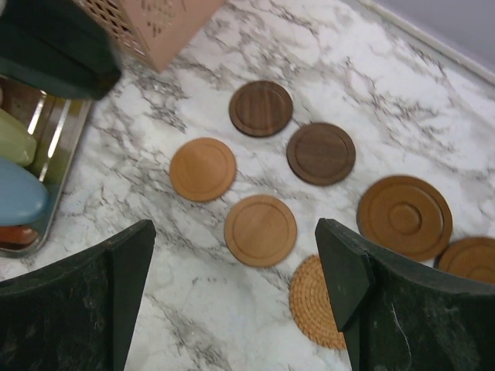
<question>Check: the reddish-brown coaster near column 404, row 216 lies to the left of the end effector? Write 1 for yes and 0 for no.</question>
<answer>0</answer>
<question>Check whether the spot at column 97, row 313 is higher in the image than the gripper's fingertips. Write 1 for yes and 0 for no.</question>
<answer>0.</answer>
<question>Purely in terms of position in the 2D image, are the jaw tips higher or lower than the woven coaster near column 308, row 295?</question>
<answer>Higher.</answer>
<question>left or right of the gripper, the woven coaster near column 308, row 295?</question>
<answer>right</answer>
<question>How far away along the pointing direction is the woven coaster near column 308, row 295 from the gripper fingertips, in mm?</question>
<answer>45 mm forward.</answer>
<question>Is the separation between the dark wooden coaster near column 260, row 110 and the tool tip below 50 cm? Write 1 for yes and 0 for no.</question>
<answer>1</answer>
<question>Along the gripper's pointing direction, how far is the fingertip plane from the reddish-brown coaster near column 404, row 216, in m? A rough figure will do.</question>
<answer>About 0.12 m.</answer>
